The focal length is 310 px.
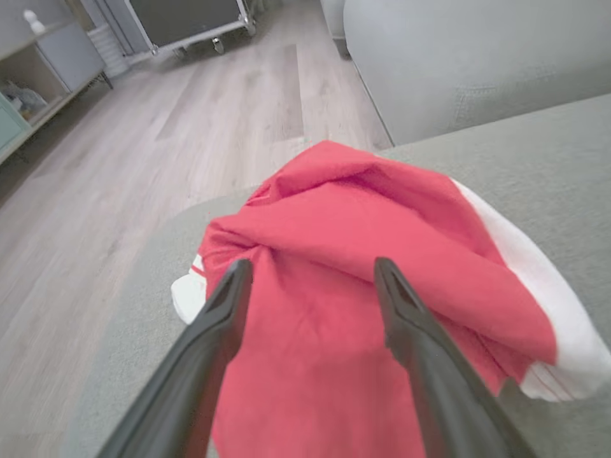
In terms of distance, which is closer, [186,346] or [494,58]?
[186,346]

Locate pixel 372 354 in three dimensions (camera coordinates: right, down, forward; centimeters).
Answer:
(2.7, 5.1, 12.3)

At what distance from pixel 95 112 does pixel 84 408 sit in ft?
7.876

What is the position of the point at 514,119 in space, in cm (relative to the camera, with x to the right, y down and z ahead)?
(23.3, -12.2, 34.2)

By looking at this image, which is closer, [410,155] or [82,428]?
[82,428]

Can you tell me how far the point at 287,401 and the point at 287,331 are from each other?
0.027m

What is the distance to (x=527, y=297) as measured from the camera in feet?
0.412

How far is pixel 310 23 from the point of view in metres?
2.197

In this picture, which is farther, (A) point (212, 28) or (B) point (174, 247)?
(A) point (212, 28)

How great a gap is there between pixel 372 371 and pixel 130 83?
288.7 centimetres

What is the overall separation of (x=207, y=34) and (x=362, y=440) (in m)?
2.544

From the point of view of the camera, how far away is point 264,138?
1237 mm

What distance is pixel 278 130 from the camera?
49.20 inches

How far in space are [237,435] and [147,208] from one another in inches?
44.63

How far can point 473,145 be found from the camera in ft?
1.058

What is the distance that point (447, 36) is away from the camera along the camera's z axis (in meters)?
0.581

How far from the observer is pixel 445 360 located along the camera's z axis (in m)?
0.067

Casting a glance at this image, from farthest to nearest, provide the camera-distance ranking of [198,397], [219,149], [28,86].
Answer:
[28,86] > [219,149] > [198,397]

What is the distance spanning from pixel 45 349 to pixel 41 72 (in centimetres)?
188.6

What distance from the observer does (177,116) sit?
1645 mm

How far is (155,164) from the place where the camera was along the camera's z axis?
1.331m

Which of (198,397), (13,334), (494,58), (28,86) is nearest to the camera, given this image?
(198,397)

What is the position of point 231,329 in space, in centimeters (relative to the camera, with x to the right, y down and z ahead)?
(-1.9, 2.6, 7.9)
